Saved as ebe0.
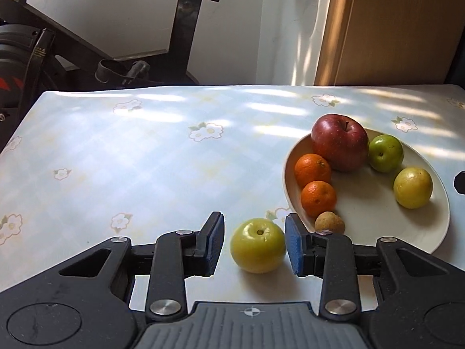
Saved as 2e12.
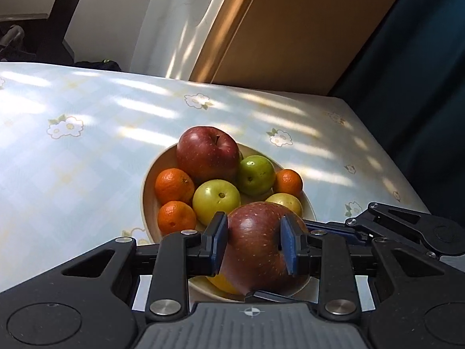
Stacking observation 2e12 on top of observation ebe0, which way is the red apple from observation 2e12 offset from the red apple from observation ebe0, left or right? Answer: left
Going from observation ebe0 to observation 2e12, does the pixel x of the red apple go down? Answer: yes
